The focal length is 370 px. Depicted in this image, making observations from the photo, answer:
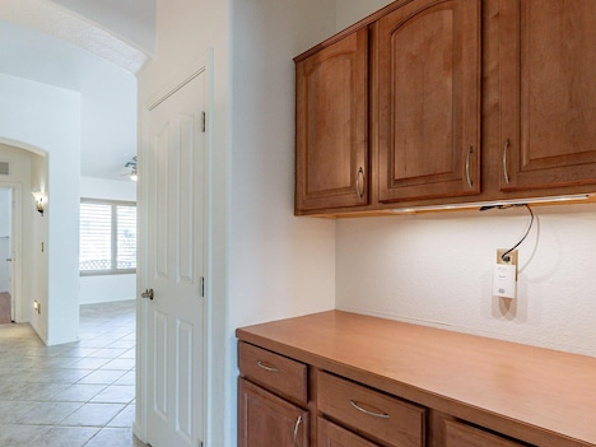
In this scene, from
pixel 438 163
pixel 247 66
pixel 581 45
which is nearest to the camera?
pixel 581 45

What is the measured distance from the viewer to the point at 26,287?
5.20 metres

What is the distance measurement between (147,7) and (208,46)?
757 mm

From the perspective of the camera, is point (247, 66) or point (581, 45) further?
point (247, 66)

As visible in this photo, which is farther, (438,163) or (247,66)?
(247,66)

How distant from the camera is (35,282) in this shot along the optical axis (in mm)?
4815

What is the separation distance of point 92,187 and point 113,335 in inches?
138

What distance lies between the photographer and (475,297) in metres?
1.49

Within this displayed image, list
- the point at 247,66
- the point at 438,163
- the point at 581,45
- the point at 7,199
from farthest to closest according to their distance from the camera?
1. the point at 7,199
2. the point at 247,66
3. the point at 438,163
4. the point at 581,45

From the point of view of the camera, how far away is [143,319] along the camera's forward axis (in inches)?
90.2

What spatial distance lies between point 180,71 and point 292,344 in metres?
1.49

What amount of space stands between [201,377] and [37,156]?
488 centimetres

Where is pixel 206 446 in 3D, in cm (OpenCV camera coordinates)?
(-42, 103, 162)

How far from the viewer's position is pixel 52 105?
4258mm

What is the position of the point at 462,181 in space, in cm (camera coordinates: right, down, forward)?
(53, -13, 122)

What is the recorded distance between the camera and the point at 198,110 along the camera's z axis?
5.83 feet

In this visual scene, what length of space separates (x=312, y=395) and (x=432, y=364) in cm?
42

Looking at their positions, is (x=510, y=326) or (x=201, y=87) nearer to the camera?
(x=510, y=326)

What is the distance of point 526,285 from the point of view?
4.46 feet

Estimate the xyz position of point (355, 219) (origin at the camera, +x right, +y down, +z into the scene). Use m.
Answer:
(0.30, -0.02, 1.93)

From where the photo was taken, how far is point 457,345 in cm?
134

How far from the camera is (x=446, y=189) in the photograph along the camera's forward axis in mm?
1258

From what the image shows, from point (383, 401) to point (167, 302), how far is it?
4.56 ft
